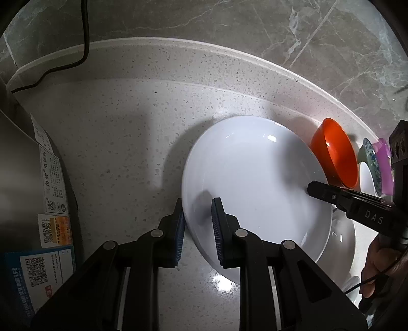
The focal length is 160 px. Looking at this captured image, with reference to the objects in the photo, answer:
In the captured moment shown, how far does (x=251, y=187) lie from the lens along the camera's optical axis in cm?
17.1

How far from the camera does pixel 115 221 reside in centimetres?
13.1

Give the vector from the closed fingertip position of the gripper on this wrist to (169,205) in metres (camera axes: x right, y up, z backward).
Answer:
(-0.033, -0.001, -0.019)

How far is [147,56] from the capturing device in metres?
0.156

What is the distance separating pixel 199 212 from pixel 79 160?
147 mm

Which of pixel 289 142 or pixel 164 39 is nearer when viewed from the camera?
pixel 164 39

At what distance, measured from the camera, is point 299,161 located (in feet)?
0.625

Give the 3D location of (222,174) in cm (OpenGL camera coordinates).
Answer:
(2.1, -0.6, -16.2)

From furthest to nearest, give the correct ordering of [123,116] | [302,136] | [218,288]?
[302,136], [123,116], [218,288]

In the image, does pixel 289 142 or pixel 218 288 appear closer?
pixel 218 288

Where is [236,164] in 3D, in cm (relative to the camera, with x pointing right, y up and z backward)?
(3.7, 0.6, -17.2)

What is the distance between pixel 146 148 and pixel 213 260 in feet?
0.431

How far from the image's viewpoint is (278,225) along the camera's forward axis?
16.0 centimetres

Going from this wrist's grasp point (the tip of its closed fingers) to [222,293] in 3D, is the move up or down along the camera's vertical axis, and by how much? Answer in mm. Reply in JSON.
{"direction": "down", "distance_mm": 101}

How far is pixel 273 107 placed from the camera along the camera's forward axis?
244mm

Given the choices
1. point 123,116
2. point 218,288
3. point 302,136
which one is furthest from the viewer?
point 302,136

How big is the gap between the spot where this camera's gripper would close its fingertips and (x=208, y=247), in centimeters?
3.3

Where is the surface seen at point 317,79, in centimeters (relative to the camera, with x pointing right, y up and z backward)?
(19.7, 15.3, -18.3)

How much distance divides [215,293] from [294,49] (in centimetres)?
32.4

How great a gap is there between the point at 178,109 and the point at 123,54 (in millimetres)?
115

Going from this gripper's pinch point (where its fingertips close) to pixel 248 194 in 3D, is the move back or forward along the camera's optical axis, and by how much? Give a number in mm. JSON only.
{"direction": "forward", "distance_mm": 36}

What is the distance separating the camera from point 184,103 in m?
0.197

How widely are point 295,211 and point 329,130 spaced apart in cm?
18.5

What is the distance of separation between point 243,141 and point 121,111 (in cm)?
15.8

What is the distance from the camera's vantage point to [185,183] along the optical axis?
0.126 m

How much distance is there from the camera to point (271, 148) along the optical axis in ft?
0.629

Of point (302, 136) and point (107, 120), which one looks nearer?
point (107, 120)
